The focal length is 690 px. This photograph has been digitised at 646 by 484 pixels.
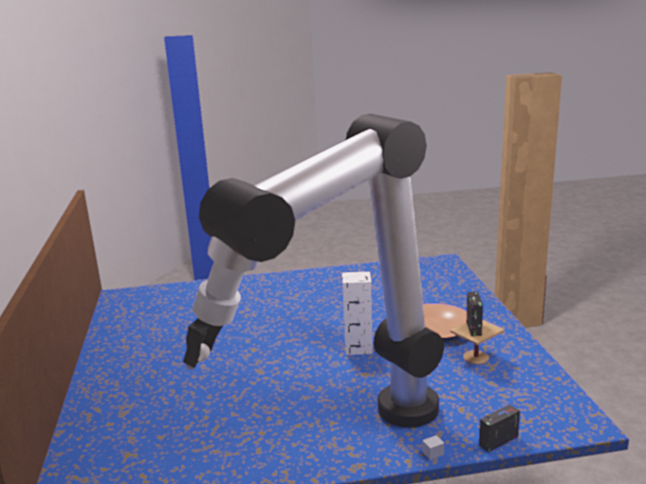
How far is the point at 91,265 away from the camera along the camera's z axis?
2.114m

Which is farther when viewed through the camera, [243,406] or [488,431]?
[243,406]

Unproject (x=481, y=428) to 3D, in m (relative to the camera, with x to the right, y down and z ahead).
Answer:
(0.320, 0.377, 1.379)

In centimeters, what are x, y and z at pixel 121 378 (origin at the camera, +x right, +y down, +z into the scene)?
(-49.6, 33.8, 171.8)

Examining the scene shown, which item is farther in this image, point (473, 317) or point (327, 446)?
point (473, 317)

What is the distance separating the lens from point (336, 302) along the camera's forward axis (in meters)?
2.064

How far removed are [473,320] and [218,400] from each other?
0.631 meters

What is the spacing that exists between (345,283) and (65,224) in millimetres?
759

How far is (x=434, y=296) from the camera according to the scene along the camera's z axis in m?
2.069

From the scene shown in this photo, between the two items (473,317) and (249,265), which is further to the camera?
(473,317)

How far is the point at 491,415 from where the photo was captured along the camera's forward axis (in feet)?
4.542

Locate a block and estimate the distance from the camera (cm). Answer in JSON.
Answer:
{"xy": [433, 447], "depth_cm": 136.0}

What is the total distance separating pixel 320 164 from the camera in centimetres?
112.8

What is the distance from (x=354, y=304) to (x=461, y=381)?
0.320 m

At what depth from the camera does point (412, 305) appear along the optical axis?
1386mm

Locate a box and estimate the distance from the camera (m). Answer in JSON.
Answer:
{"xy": [499, 428], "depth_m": 1.373}

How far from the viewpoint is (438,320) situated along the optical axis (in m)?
1.916

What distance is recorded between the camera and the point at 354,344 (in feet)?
5.774

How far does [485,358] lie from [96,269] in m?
1.225
